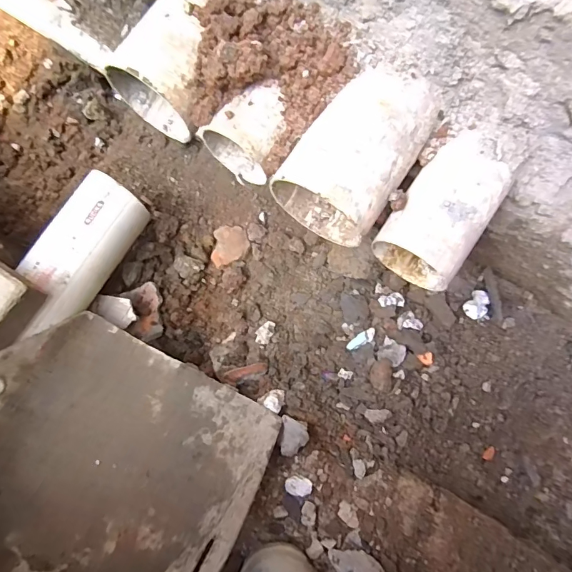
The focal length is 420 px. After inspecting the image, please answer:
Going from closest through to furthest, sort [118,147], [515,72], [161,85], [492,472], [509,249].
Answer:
[515,72]
[161,85]
[509,249]
[492,472]
[118,147]

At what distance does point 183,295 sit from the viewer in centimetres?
77.6

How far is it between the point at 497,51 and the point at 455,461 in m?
0.508

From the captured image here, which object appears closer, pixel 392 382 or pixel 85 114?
pixel 392 382

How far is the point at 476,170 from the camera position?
1.361ft

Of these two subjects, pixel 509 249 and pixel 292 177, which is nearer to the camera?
pixel 292 177

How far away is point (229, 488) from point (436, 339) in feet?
1.150

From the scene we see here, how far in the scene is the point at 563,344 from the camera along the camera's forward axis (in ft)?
2.002

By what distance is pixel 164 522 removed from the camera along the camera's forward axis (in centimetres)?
50.5

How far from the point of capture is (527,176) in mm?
446

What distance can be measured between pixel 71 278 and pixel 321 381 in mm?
400

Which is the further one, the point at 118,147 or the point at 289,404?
the point at 118,147

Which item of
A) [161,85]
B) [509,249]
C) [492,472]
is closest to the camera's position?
[161,85]

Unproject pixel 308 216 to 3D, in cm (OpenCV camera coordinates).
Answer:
(2.7, -8.3, 49.9)

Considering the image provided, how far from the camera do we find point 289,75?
0.435 meters

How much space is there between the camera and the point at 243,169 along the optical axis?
51.5cm

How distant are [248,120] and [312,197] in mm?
118

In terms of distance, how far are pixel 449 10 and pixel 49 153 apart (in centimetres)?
81.5

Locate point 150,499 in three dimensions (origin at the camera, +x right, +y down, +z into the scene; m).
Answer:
(-0.167, 0.265, 0.520)

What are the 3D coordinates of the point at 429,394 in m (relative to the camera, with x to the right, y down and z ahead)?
(0.201, 0.152, 0.585)

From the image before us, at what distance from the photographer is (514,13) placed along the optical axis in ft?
1.131

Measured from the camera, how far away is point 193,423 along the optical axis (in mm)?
565

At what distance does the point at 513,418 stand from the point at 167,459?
50.5 cm
